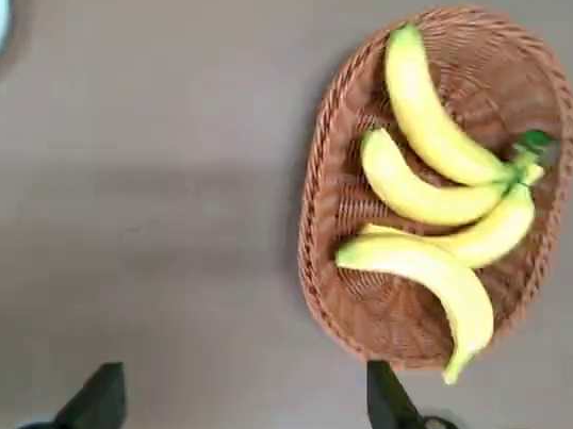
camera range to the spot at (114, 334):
45.9cm.
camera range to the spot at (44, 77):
41.1cm.
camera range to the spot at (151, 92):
41.7cm.
